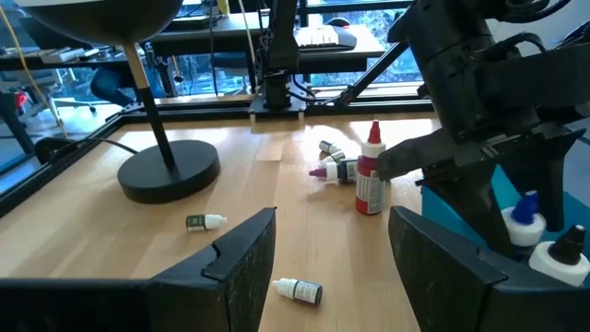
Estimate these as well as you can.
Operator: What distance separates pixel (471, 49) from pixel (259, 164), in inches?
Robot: 14.0 inches
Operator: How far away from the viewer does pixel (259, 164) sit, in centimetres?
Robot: Somewhere near 50.2 centimetres.
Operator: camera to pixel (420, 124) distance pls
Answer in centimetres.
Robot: 60.1 centimetres, roughly.
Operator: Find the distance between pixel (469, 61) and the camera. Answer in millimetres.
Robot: About 209 millimetres from the camera.
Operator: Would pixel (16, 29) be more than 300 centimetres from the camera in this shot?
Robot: no
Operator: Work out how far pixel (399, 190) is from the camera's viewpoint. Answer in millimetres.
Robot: It's about 422 millimetres away.
